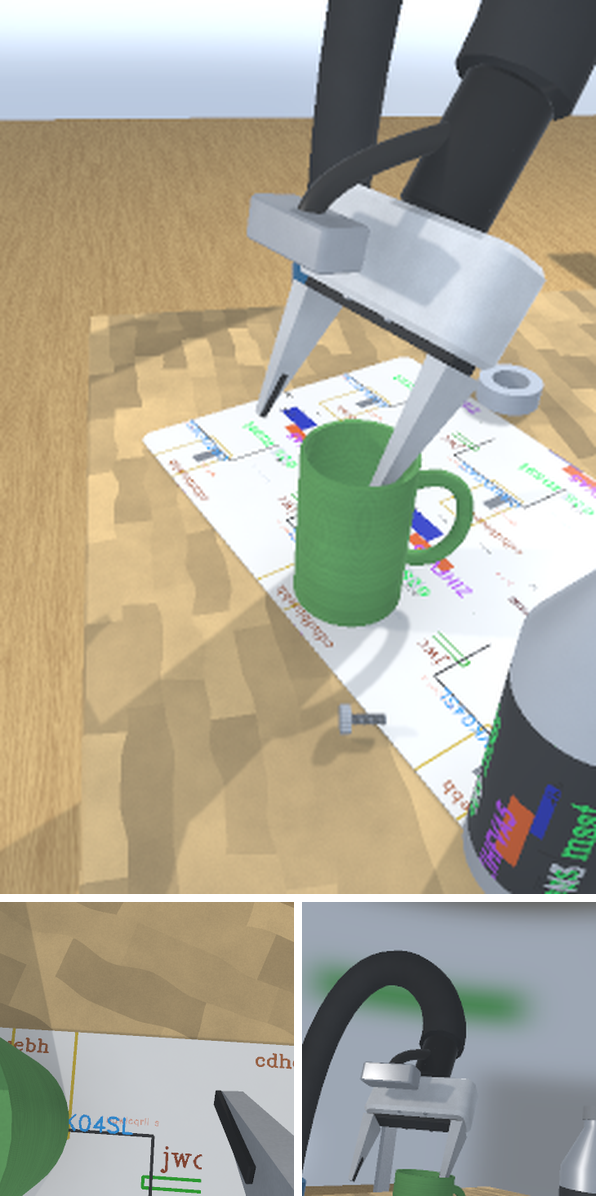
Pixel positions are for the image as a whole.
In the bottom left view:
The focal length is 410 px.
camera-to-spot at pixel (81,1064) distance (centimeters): 19.4
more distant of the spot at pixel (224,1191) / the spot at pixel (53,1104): spot at pixel (224,1191)
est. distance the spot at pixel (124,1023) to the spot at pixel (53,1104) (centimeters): 6.4
